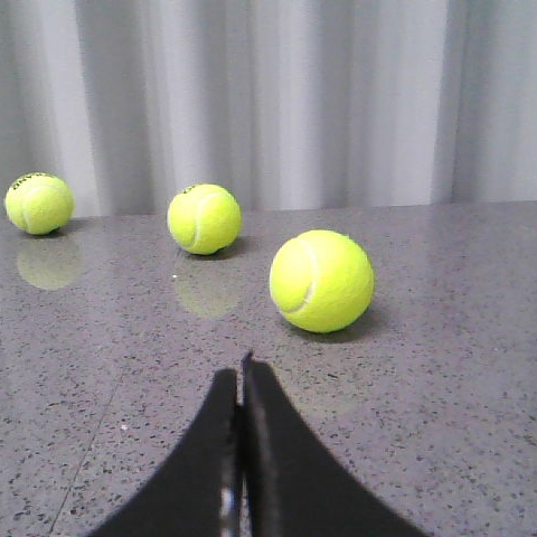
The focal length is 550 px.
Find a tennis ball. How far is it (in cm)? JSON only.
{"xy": [321, 281], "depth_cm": 32.8}
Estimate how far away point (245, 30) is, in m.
0.614
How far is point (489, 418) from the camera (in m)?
0.269
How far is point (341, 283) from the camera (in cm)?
32.9
